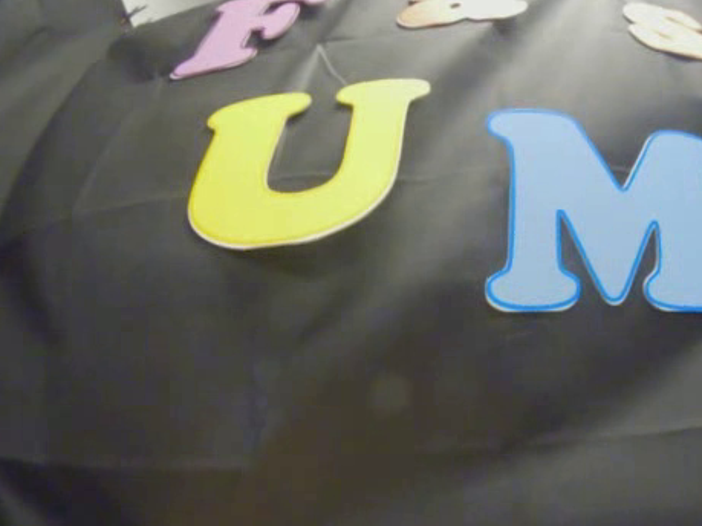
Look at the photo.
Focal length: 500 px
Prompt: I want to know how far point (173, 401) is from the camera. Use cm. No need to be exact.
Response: Approximately 57 centimeters.

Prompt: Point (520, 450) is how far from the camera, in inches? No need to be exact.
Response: I'd estimate 19 inches.

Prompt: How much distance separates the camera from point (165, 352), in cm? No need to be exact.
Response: That's 59 centimeters.

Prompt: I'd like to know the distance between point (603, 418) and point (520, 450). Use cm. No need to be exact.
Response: Approximately 11 centimeters.

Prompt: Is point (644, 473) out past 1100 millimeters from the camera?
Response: nope

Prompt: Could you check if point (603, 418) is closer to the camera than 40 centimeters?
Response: nope

